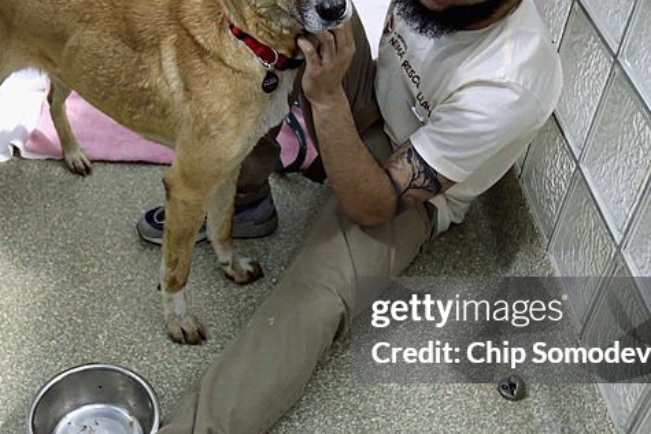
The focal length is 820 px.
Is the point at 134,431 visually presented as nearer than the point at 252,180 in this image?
Yes

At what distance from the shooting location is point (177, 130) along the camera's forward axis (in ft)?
5.02

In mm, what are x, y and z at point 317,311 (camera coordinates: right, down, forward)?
(-19, 175, 1547)

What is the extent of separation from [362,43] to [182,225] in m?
0.58

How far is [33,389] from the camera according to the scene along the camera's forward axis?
5.13 ft

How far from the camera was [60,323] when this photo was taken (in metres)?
1.69

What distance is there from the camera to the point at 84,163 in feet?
6.76

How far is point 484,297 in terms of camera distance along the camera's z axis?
1.85m

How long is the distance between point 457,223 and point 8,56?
1.07 metres

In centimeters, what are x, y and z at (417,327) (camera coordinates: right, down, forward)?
(19, 23, 178)

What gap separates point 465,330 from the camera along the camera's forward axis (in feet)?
5.90

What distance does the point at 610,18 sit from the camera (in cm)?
157

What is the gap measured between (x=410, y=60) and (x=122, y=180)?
0.85 meters

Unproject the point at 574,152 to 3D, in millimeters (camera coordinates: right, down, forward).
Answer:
(484, -130, 1690)

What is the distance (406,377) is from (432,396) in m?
0.06

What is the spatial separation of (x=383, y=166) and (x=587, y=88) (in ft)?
1.48

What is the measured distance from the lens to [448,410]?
164 centimetres

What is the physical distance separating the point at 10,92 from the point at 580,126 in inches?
57.3

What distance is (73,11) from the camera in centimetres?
157

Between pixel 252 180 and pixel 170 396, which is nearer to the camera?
pixel 170 396
